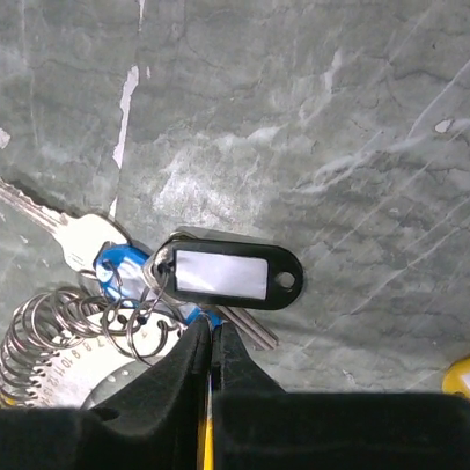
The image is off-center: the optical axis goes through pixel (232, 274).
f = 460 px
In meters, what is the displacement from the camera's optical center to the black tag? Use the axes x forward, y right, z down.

(0.149, -0.008, -0.001)

